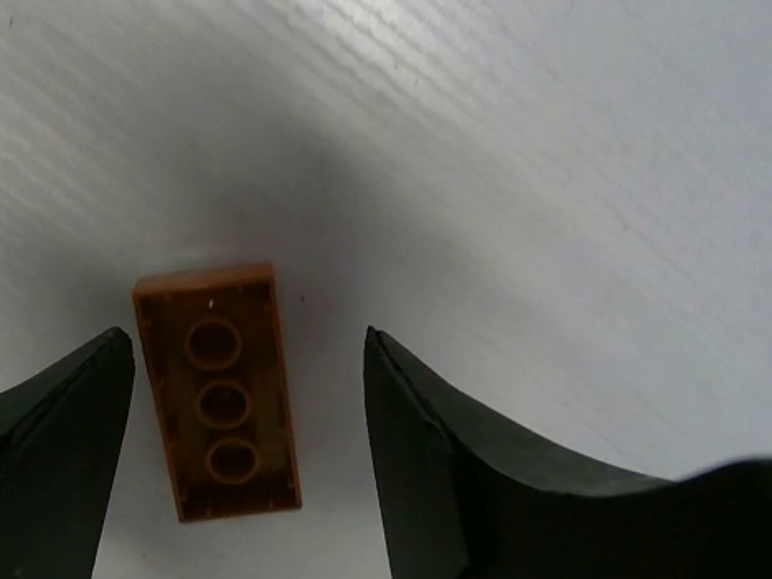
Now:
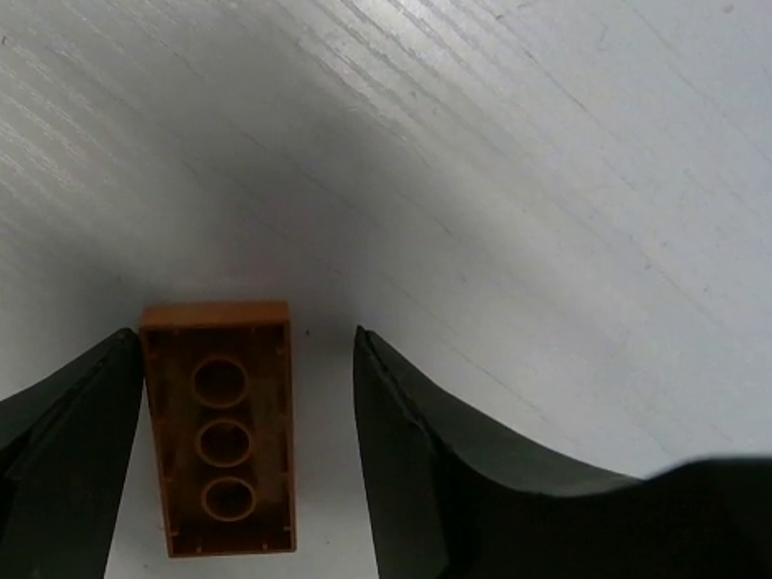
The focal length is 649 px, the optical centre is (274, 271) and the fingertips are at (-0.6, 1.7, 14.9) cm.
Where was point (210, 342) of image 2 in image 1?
[202, 304]
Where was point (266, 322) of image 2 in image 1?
[252, 281]
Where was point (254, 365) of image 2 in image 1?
[245, 325]
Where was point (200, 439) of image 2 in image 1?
[199, 402]
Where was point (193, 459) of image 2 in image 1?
[195, 423]
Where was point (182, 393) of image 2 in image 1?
[178, 357]
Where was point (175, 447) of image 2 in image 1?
[177, 411]
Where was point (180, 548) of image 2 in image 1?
[190, 513]
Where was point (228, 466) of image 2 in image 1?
[229, 427]
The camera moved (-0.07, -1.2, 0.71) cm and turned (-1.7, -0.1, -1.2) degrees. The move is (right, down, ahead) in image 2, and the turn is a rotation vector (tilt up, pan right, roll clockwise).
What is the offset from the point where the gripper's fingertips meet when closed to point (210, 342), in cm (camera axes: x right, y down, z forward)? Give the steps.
In image 1: (202, 304)
Lens distortion: small
Without the rotation = (202, 304) rotated by (1.7, 0.1, 1.2) degrees = (203, 283)
Parallax in y = 283 − 342 = -59 px
Pixels from centre = 283 − 271 = 12 px
Depth = (focal length × move down − pixels from centre × move ahead) / parallax = (649 × (-1.2) − 12 × 0.71) / (-59) = (-778.8 − 8.52) / (-59) = -787.32 / (-59) = 13.3 cm
Right of the camera = (x − centre x) × depth / focal length = (210 − 274) × 13.3 / 649 = -1.3 cm
Down from the camera = (y − centre y) × depth / focal length = (342 − 271) × 13.3 / 649 = 1.5 cm
From the fingertips = (right, down, depth) − fingertips = (-1.3, 1.5, 13.3) − (-0.6, 1.7, 14.9) = (-0.7, -0.2, -1.6) cm
If I closed now, would that point be between the fingertips? maybe
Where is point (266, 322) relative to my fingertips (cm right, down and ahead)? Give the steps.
In image 1: (252, 281)
Lens distortion: small
Without the rotation = (252, 281) rotated by (1.7, 0.1, 1.2) degrees = (253, 261)
Parallax in y = 261 − 322 = -61 px
Pixels from centre = 261 − 271 = -10 px
Depth = (focal length × move down − pixels from centre × move ahead) / parallax = (649 × (-1.2) − (-10) × 0.71) / (-61) = (-778.8 − (-7.1)) / (-61) = -771.7 / (-61) = 12.7 cm
Right of the camera = (x − centre x) × depth / focal length = (266 − 274) × 12.7 / 649 = -0.2 cm
Down from the camera = (y − centre y) × depth / focal length = (322 − 271) × 12.7 / 649 = 1.0 cm
From the fingertips = (right, down, depth) − fingertips = (-0.2, 1.0, 12.7) − (-0.6, 1.7, 14.9) = (0.4, -0.7, -2.2) cm
If I closed now, would that point be between the fingertips? no
